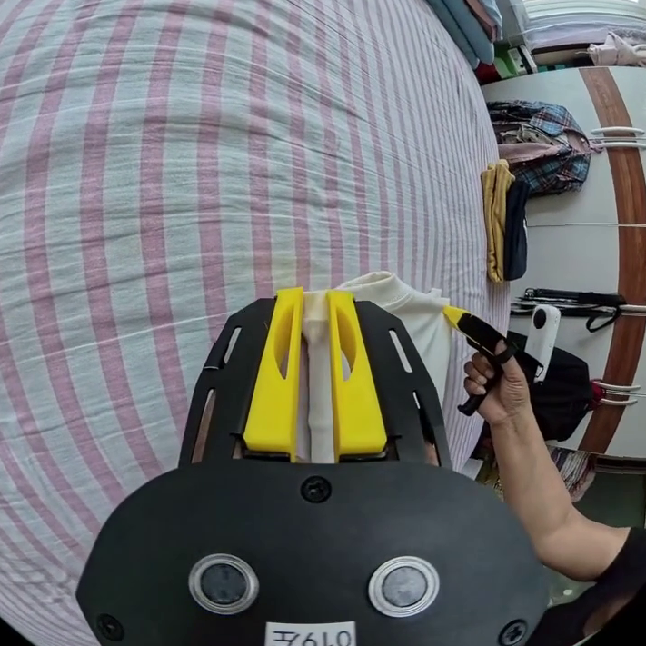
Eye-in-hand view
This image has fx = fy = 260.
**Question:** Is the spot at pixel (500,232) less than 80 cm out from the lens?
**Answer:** Yes

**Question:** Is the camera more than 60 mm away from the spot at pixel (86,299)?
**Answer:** Yes

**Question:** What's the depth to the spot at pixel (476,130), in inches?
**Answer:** 17.2 in

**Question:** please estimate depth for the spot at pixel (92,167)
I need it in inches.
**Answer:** 3.0 in

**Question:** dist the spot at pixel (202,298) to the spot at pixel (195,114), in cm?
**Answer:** 10.7 cm

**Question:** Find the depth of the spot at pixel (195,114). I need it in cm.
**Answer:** 10.1 cm

